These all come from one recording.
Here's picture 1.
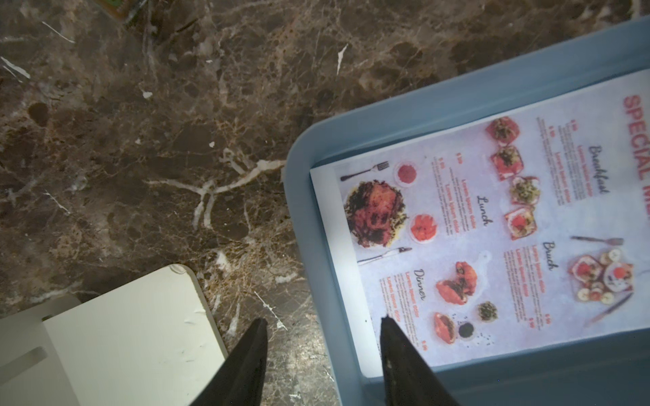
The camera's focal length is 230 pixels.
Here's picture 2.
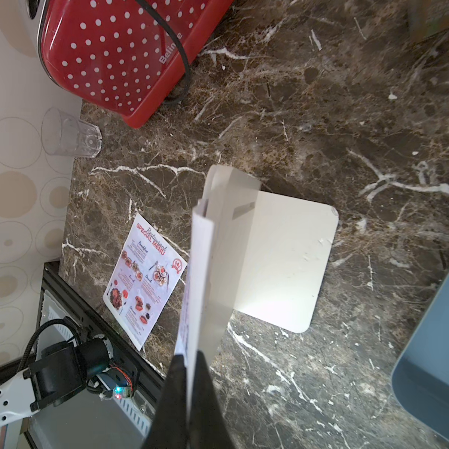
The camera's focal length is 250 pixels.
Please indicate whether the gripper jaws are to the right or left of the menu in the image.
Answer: right
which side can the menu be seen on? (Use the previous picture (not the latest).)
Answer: right
